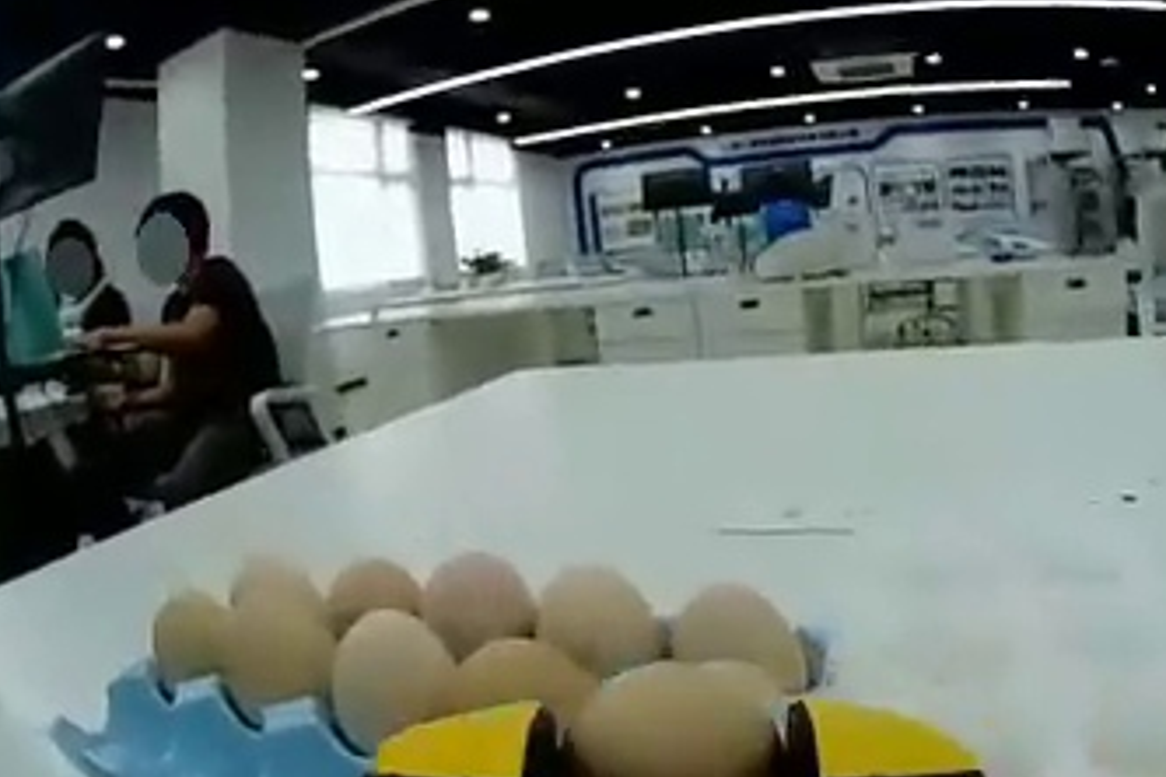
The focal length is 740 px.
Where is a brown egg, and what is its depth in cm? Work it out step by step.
Position in the image: (723, 624)
Endpoints: (680, 614), (805, 651)
Apparent size = √((805 − 680)² + (651 − 614)²) = 130 px
Real size ≈ 3.9 cm
Depth = focal length × real size ÷ apparent size = 740 × 3.9 ÷ 130 = 22.2 cm
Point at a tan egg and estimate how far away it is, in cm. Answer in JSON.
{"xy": [593, 614], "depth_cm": 22.0}
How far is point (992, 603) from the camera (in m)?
0.228
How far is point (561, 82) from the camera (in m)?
5.434
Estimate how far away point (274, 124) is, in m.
3.935
